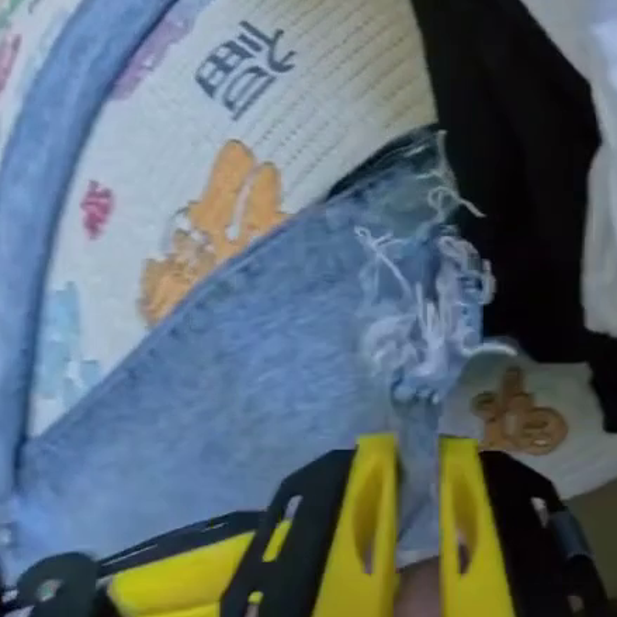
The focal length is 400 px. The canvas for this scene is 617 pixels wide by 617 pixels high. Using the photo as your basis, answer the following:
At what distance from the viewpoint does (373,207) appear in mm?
189

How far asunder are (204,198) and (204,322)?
0.071 m

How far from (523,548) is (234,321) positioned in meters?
0.192

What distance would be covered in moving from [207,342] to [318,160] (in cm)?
11.7

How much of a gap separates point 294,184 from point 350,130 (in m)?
0.038

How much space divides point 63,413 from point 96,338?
106mm

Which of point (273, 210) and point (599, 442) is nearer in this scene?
point (599, 442)

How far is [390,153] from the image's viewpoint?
7.27 inches

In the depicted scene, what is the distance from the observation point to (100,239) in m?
0.287

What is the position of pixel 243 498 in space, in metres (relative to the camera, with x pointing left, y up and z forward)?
(0.046, -0.116, 0.237)

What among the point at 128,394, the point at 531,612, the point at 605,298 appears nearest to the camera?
the point at 531,612

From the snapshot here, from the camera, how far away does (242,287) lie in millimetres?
224

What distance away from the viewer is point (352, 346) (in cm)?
19.7

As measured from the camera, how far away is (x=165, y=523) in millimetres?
285

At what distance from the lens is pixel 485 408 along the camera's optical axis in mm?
168

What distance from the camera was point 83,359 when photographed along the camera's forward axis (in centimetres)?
31.2

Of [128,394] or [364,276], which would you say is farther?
[128,394]

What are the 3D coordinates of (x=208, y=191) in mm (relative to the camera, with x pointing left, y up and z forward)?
(58, 68, 233)

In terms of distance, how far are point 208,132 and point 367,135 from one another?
9.7 centimetres

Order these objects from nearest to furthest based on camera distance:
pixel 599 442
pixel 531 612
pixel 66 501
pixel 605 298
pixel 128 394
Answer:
pixel 531 612 → pixel 605 298 → pixel 599 442 → pixel 128 394 → pixel 66 501

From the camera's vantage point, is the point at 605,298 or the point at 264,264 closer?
the point at 605,298

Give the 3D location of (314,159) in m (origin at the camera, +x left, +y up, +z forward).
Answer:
(0.000, 0.075, 0.201)

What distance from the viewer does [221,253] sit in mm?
230
